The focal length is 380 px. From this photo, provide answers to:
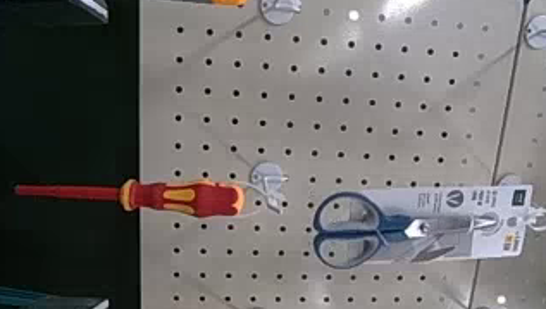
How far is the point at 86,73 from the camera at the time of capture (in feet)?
1.27

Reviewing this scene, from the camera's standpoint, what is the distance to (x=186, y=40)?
14.92 inches

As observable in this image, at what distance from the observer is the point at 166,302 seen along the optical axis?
0.42m

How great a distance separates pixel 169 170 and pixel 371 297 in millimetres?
278

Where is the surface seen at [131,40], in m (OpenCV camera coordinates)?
(-0.142, -0.114, 0.385)

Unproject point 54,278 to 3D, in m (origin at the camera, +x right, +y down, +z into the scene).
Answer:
(-0.242, 0.138, 0.419)

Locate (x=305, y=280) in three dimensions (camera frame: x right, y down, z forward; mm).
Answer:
(38, 147, 429)

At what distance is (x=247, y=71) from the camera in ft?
1.27

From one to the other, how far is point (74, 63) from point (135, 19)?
0.07m

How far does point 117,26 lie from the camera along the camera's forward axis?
382mm

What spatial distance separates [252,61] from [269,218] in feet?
0.56

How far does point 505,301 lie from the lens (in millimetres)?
451

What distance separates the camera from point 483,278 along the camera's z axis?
44.4cm

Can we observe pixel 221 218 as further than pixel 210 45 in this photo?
Yes

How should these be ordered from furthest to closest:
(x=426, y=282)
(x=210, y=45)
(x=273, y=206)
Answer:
1. (x=426, y=282)
2. (x=210, y=45)
3. (x=273, y=206)

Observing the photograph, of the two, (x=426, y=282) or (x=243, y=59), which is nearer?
(x=243, y=59)

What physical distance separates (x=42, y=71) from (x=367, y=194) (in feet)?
1.12

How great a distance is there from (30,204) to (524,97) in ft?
1.81

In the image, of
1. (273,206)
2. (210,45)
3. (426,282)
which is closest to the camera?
(273,206)

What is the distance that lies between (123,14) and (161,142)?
0.431 feet

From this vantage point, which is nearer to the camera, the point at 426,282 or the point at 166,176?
the point at 166,176

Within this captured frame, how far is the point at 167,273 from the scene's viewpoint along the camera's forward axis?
0.42m

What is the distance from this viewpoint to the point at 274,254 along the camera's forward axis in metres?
0.42
